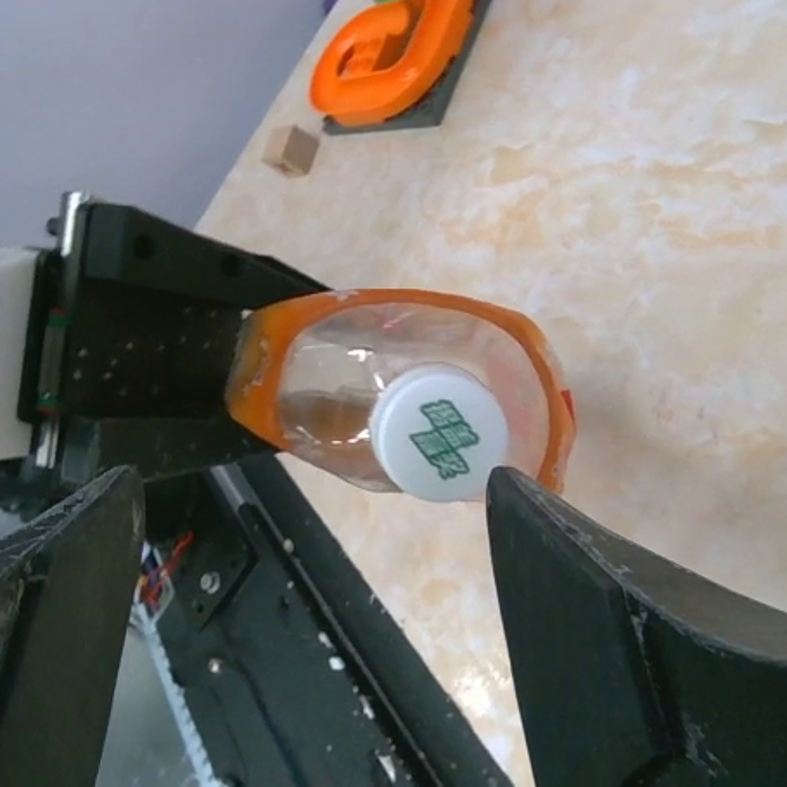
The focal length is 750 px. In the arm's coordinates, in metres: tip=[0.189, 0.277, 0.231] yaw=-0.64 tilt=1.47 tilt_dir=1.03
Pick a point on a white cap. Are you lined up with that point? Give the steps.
White cap: at (440, 424)
Where the gripper would land if lowered vertically: (712, 650)
Error right in the image ≈ 0.013 m, after correcting for the viewing angle (in raw pixels, the point is left of the landing spot)
Error up in the image ≈ 0.018 m
Image right, in the arm's axes = (cos(yaw), sin(yaw)) = (cos(-0.64), sin(-0.64)) = (0.802, -0.597)
Image up, in the arm's axes = (-sin(yaw), cos(yaw)) = (0.597, 0.802)
Move = error right × image right + error up × image up = 0.013 × (0.802, -0.597) + 0.018 × (0.597, 0.802) = (0.021, 0.007) m
Goal = tip + move = (0.189, 0.277) + (0.021, 0.007) = (0.210, 0.284) m
Length of the move = √(0.021² + 0.007²) = 0.022 m
Lined up (within 0.02 m)? 0.022 ≥ 0.02, so no
